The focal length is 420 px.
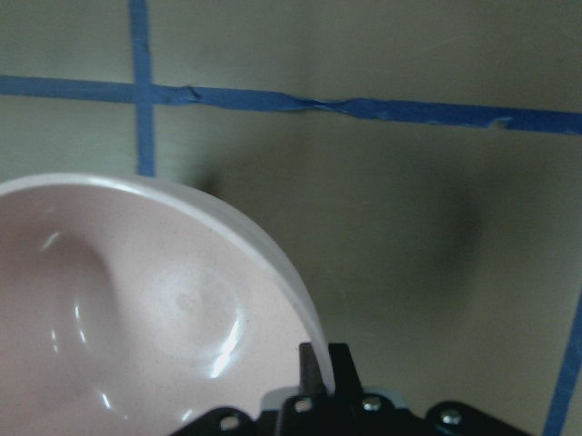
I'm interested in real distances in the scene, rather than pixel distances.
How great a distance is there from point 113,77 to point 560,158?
221mm

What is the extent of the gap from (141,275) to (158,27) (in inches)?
4.76

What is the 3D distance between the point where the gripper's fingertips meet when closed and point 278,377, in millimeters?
34

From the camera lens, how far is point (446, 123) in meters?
0.197

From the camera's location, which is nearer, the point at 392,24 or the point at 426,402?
the point at 392,24

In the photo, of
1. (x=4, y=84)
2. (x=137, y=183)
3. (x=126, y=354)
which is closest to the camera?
(x=137, y=183)

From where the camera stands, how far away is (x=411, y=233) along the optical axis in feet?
0.699

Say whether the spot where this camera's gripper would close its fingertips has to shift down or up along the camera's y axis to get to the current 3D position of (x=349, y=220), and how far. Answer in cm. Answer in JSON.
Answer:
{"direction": "up", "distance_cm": 5.7}

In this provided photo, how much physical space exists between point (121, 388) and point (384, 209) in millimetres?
153

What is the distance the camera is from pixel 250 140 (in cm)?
21.3

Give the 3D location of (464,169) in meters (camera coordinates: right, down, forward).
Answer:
(0.080, -0.022, 0.201)

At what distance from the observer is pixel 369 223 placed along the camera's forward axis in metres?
0.215

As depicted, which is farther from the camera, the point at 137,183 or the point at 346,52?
the point at 346,52

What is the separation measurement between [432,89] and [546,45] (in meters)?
0.051

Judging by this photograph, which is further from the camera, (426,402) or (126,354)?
(426,402)

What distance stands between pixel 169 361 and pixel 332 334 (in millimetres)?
87

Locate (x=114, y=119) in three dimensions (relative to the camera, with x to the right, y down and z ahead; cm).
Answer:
(-9.6, -5.0, 22.0)

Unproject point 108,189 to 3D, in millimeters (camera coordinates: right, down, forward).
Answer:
(-69, -10, 154)

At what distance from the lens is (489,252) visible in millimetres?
210

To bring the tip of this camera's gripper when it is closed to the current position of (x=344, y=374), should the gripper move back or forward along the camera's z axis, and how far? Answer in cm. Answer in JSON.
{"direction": "back", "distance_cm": 2.7}

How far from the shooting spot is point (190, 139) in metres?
0.217

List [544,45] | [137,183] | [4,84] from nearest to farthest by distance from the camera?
1. [137,183]
2. [544,45]
3. [4,84]

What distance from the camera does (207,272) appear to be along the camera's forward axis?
20.0 cm

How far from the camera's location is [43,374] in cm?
18.2

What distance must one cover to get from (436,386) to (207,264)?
0.144m

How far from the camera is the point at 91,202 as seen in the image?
16.6cm

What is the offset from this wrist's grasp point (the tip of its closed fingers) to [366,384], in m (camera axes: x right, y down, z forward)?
(0.029, 0.037, 0.080)
